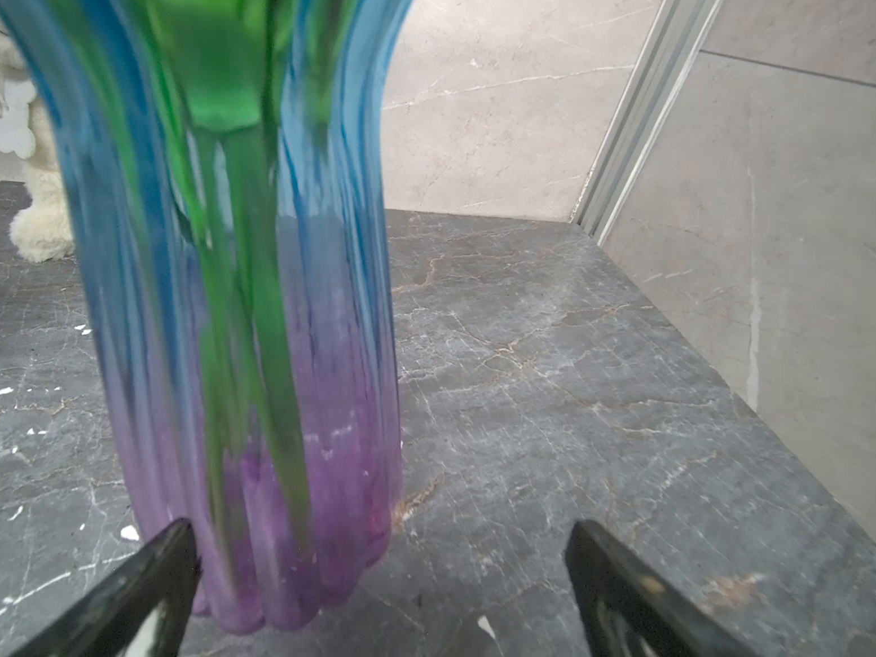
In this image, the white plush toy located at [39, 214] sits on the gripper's left.
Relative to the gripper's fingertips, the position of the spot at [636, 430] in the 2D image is higher.
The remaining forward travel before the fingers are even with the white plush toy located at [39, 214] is 22.7 cm.
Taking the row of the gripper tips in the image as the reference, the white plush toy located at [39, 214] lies above it.
